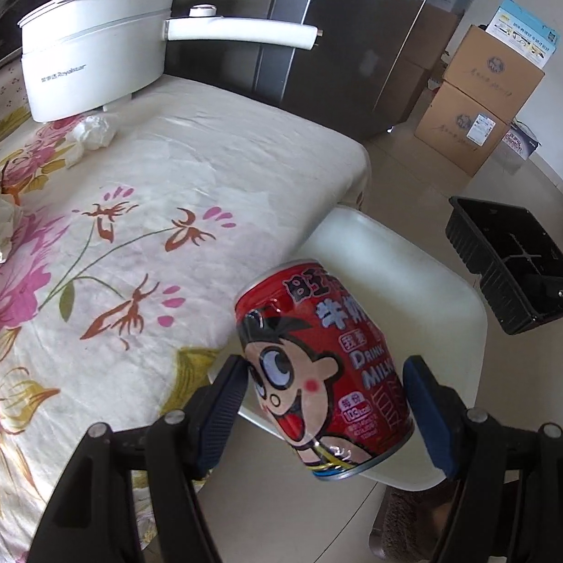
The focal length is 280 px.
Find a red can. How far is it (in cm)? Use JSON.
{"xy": [325, 391], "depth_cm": 9.3}
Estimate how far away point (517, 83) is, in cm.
65.7
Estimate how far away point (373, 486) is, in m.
0.39
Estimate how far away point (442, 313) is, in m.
0.32
